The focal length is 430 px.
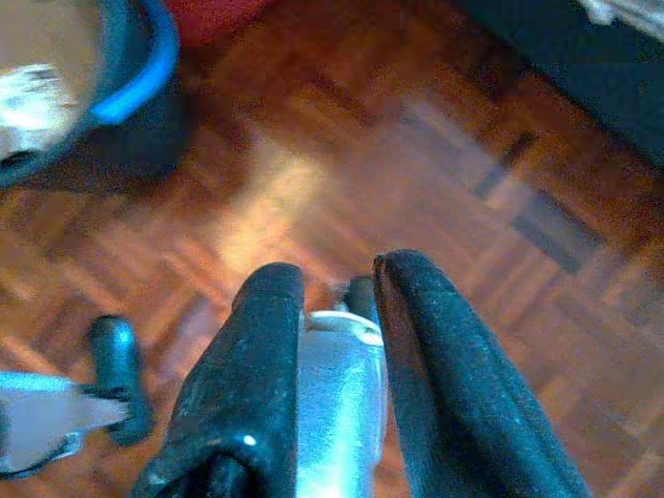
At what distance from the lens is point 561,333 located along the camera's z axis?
62.2cm

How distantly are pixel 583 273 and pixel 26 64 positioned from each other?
758mm

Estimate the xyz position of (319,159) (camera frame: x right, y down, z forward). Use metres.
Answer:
(-0.018, -0.134, 0.628)

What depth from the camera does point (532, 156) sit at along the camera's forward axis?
2.047ft

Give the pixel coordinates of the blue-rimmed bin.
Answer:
[92, 81]

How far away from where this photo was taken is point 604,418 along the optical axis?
2.043 feet

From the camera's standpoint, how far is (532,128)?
0.622 meters

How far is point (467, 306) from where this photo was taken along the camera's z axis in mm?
71

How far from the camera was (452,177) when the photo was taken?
62.6 cm

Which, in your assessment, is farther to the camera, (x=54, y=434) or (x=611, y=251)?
(x=611, y=251)

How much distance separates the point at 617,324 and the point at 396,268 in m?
0.679

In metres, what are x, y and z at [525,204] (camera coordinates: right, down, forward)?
(0.290, -0.066, 0.625)

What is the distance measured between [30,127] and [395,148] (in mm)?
457

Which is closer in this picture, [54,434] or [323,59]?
[54,434]

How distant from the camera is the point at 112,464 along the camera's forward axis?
0.634 m

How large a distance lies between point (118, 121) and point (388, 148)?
37.7 centimetres

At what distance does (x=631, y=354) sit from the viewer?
61.5cm
